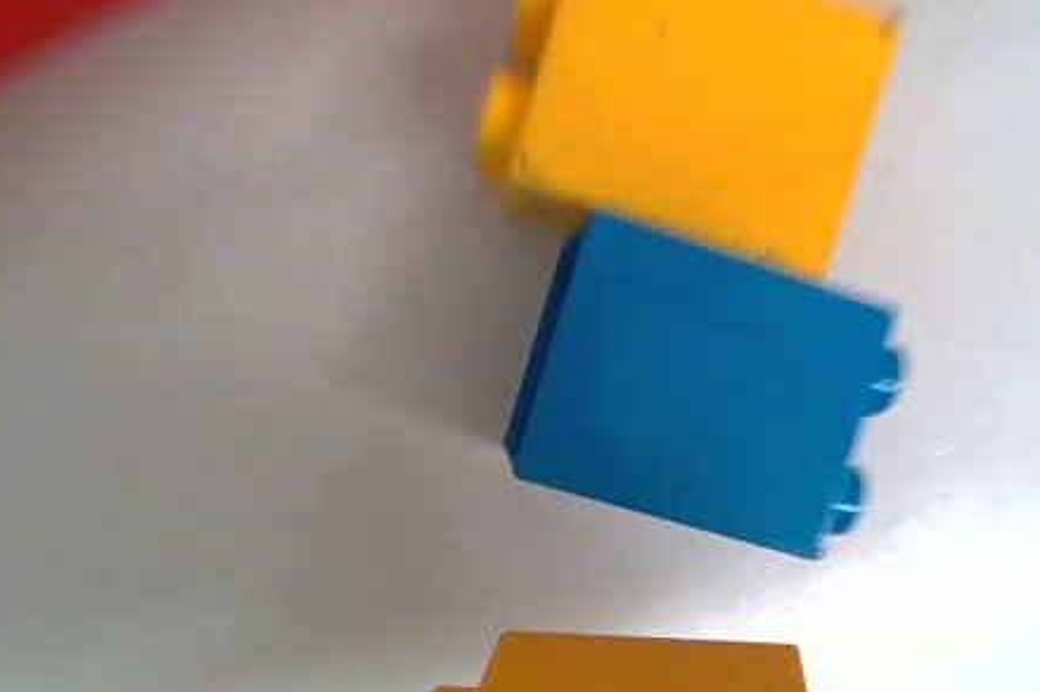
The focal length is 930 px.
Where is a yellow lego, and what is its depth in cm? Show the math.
Position in the image: (690, 88)
Opposite edges: (515, 40), (864, 140)
Size in the image = √((864 - 515)² + (140 - 40)²) = 363 px
True size ≈ 4.3 cm
Depth = focal length · true size / size in the image = 930 · 4.3 / 363 = 11.0 cm
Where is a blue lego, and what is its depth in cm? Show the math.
Position in the image: (700, 389)
Opposite edges: (670, 518), (747, 261)
Size in the image = √((747 - 670)² + (518 - 261)²) = 268 px
True size ≈ 3.1 cm
Depth = focal length · true size / size in the image = 930 · 3.1 / 268 = 10.8 cm
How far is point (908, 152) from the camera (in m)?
0.14
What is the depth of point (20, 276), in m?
0.12
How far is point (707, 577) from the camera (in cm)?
14.3
